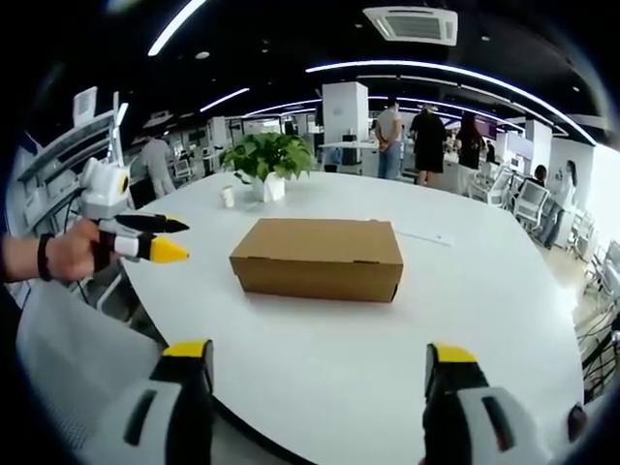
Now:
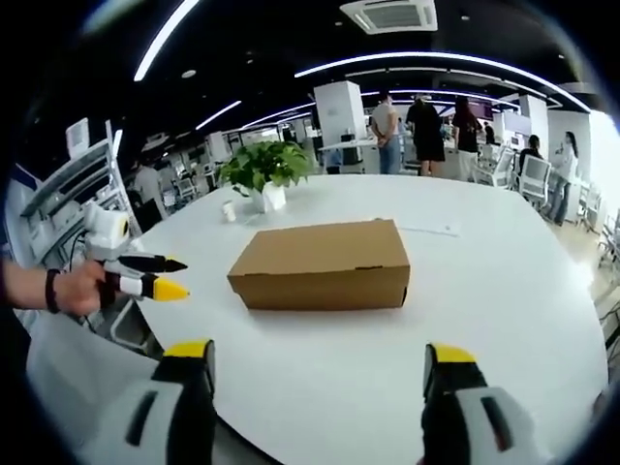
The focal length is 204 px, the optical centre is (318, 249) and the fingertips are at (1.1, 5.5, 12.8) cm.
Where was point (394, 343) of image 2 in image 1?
[384, 335]
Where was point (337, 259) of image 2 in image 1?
[336, 251]
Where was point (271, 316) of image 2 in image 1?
[268, 300]
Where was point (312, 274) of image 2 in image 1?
[312, 263]
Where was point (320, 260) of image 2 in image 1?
[320, 250]
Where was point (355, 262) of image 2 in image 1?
[354, 256]
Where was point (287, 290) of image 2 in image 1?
[286, 275]
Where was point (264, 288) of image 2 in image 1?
[265, 272]
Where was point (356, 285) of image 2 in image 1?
[351, 277]
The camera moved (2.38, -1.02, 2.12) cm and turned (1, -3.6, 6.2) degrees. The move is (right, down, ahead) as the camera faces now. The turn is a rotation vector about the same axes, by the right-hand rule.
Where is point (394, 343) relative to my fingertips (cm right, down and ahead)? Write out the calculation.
Match in image 1: (384, 335)
Lens distortion: too large to triangulate
Depth by eye ≈ 26.1 cm
Right of the camera ≈ 11.1 cm
Down from the camera ≈ 13.7 cm
Offset = (right, down, depth) - fingertips = (11.1, 13.7, 26.1) - (1.1, 5.5, 12.8) = (10.0, 8.2, 13.3) cm
Would closing now pinch that exact spot? no
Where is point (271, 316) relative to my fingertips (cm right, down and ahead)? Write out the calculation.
Match in image 1: (268, 300)
Lens distortion: small
With the camera's turn undone = (268, 300) rotated by (-1, 3.6, -6.2) degrees = (287, 308)
Parallax in x = 287 - 271 = 16 px
Pixels from centre = 287 - 318 = -31 px
Depth = (focal length · move right - pixels from centre · move ahead) / parallax = (204 · 2.38 - (-31) · 2.12) / 16 = (485.52 - (-65.72)) / 16 = 551.24 / 16 = 34.5 cm
Right of the camera ≈ -8.4 cm
Down from the camera ≈ 12.0 cm
Offset = (right, down, depth) - fingertips = (-8.4, 12.0, 34.5) - (1.1, 5.5, 12.8) = (-9.5, 6.5, 21.7) cm
Would closing now pinch that exact spot? no
